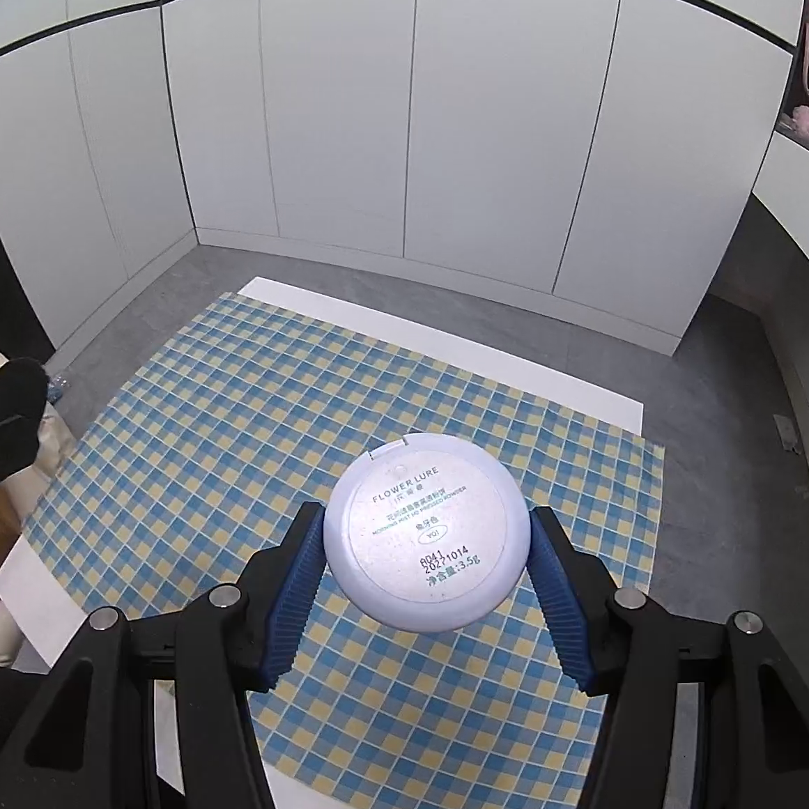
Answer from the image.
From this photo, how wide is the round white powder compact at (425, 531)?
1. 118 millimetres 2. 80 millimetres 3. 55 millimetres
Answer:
3. 55 millimetres
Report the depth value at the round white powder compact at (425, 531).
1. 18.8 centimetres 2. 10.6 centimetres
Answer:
2. 10.6 centimetres
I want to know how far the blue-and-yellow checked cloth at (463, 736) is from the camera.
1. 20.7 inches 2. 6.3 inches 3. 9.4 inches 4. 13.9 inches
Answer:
3. 9.4 inches
